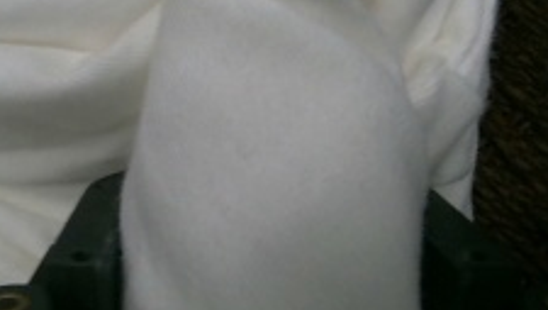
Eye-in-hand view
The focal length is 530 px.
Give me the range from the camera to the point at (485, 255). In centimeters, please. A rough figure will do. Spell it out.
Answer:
eight centimetres
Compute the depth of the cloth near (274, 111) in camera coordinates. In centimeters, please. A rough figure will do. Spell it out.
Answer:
eight centimetres
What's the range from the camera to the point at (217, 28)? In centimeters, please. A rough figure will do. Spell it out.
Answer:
eight centimetres
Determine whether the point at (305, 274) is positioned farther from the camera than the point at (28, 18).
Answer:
no
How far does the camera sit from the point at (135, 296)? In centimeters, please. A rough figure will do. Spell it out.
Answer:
seven centimetres
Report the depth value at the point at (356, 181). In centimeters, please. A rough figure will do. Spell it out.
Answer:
seven centimetres
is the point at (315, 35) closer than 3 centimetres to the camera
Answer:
no
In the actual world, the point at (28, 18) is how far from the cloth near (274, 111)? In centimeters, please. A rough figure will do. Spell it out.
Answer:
six centimetres
